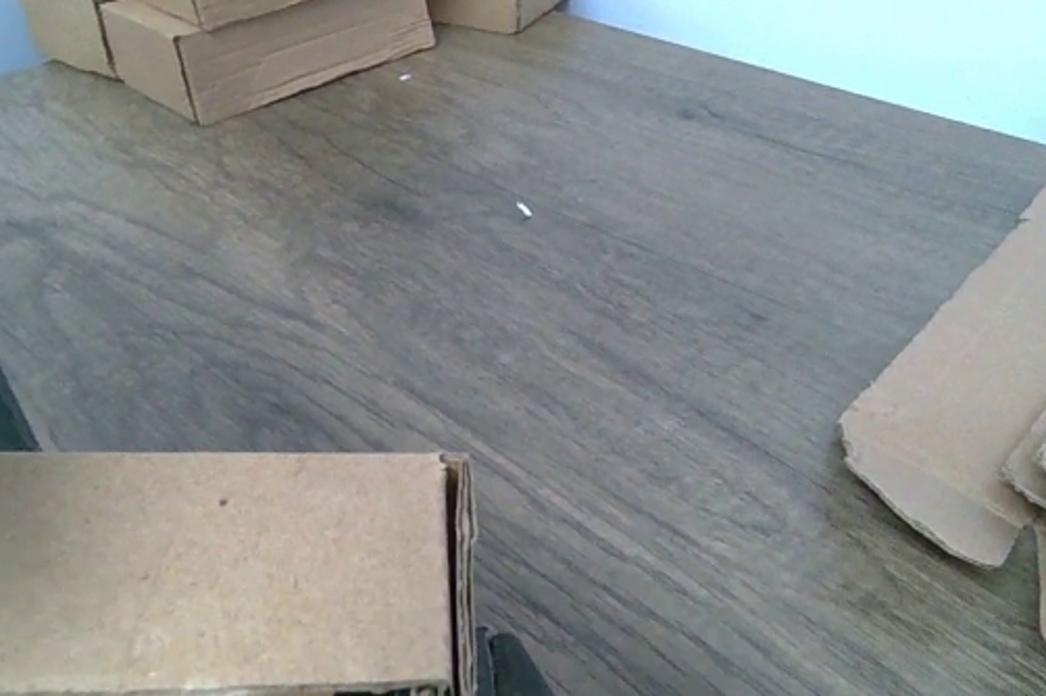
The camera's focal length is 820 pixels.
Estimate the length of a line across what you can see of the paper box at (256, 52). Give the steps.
Physical span ≈ 20.7 cm
Endpoints: (116, 66), (432, 35)
Apparent span = √((432 − 116)² + (66 − 35)²) = 318 px
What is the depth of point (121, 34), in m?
0.492
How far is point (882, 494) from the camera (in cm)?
22.4
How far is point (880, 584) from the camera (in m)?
0.228
